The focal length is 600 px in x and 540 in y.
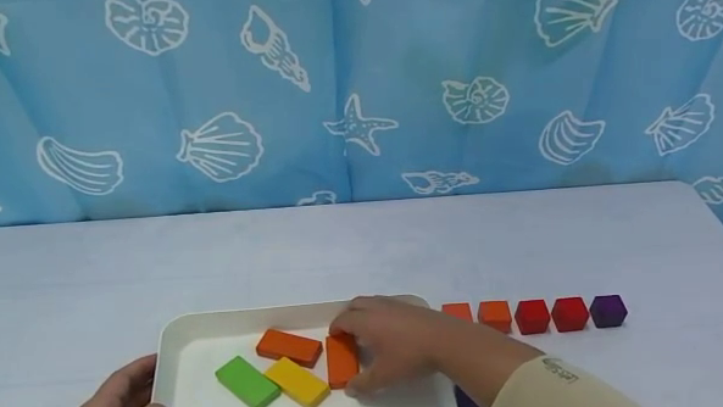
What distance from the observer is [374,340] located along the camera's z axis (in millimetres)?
551

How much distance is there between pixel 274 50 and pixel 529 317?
415mm

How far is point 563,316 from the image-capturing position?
64.2 cm

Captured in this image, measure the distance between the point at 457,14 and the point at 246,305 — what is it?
0.411 meters

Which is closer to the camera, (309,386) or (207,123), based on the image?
(309,386)

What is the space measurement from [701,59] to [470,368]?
0.539 metres

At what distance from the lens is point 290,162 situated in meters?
0.770

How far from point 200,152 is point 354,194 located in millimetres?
197

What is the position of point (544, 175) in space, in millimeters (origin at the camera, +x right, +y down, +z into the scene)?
(253, -44, 818)

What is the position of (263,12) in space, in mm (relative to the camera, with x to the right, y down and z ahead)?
(-95, -208, 632)

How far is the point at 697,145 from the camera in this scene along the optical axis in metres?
0.820

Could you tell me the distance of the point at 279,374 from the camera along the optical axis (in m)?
0.594

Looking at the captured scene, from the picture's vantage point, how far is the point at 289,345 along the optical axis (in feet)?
2.037

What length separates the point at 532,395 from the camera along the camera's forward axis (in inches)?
16.94

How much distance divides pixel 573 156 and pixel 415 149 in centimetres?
21.7

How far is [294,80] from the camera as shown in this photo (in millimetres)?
680

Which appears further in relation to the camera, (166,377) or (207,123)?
(207,123)

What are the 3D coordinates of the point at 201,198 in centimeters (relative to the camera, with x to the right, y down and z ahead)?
(-20.2, -0.5, 80.1)

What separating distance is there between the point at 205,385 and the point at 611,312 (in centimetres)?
43.6

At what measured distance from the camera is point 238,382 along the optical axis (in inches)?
23.27
